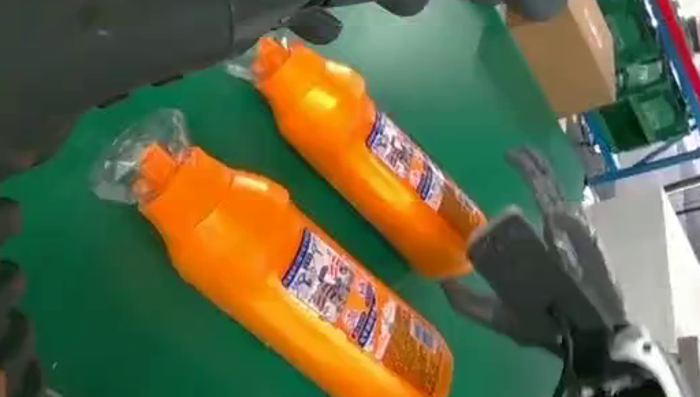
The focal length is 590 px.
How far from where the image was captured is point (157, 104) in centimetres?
39.0

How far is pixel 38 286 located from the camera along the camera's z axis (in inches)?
12.23

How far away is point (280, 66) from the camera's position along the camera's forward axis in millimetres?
424

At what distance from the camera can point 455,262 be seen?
1.683ft

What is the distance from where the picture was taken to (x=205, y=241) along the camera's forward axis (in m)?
0.336
